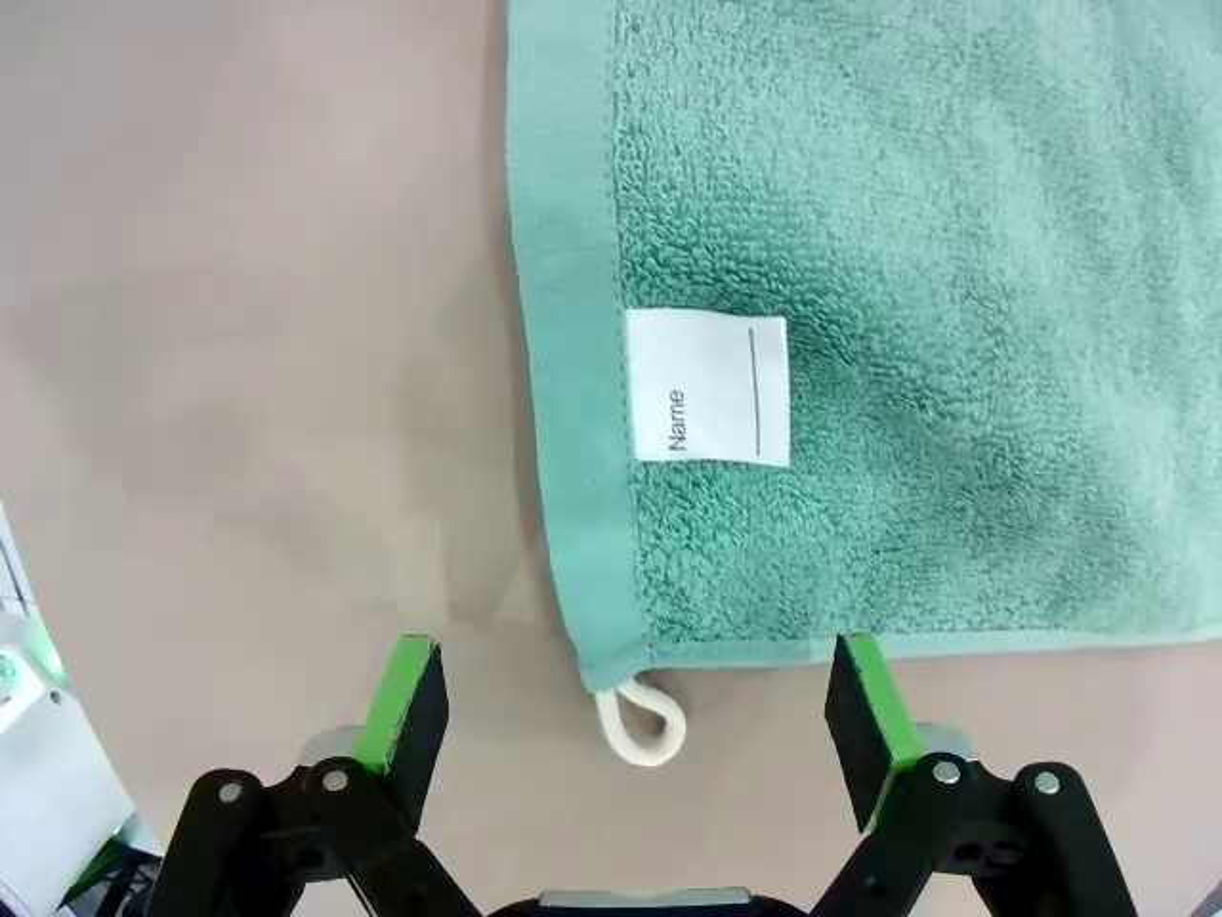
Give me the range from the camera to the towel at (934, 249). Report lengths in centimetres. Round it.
Around 12cm
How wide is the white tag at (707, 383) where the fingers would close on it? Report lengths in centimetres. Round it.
Around 3cm
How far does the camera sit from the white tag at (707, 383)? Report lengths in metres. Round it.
Around 0.13m
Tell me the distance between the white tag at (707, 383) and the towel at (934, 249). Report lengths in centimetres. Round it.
Around 5cm
